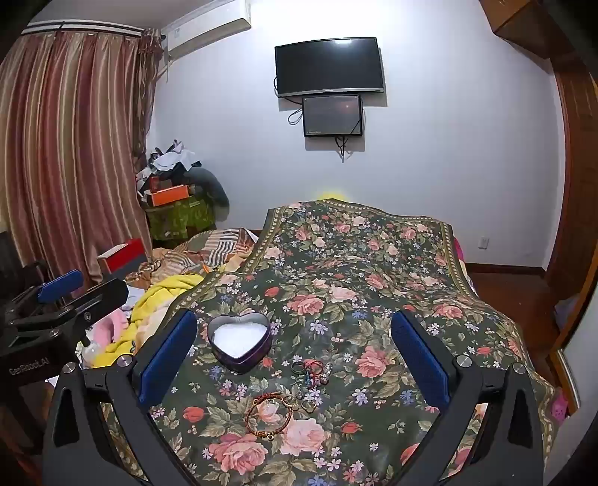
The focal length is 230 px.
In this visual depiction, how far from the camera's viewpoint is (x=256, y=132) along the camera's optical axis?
1603 millimetres

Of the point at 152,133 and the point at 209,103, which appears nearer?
the point at 209,103

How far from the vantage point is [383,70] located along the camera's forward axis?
1138 mm

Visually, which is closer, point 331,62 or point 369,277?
point 369,277

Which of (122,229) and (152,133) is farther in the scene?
(152,133)

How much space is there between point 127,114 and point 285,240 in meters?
1.96

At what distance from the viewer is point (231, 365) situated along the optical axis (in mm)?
291

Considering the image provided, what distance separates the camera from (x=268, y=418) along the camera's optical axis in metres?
0.22

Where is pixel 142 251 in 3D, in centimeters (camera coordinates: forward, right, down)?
(115.4, -86.8, 2.1)

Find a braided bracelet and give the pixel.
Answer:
(268, 415)

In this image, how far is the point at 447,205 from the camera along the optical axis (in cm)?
137.6

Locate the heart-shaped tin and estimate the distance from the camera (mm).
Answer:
[240,342], 321 mm

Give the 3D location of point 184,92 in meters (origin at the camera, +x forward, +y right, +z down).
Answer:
(1.609, -0.989, -1.428)

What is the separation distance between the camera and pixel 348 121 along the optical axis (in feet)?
4.31

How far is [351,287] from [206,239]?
1.02m

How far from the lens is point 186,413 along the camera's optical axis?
215mm

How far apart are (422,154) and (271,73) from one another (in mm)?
1249

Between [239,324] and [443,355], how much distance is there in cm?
33.7

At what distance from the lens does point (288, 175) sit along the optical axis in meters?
1.67

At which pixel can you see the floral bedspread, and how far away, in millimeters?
(373, 269), 573 millimeters
